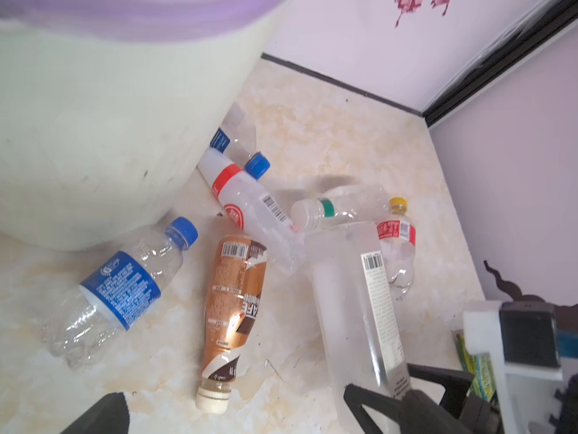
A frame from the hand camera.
Suppose a leash fixed at the camera lets a toy go as far as the blue-labelled bottle near x=120, y=290 at most. Could the toy get to the yellow-capped bottle near x=395, y=241? no
Turn the image upside down: which of the brown bottle near x=236, y=307 or the yellow-capped bottle near x=395, y=241 would now appear higher? the brown bottle
Which would a tape measure from the camera show a bigger reading for, the blue-labelled bottle near x=120, y=290 or the yellow-capped bottle near x=395, y=241? the yellow-capped bottle
Moving rightward in the image from the red-banded bottle near x=246, y=201, is the gripper heading toward or away from the blue-labelled bottle near x=120, y=290? away from
To push the brown bottle near x=236, y=307 away from the green-ringed bottle near x=343, y=205, should I put my hand on the right or left side of the brown bottle near x=236, y=307, as seen from the camera? right
Which would be the incorrect pick if the instruction was 'take the one on the left in this view', the yellow-capped bottle near x=395, y=241 or the brown bottle near x=236, y=307? the yellow-capped bottle
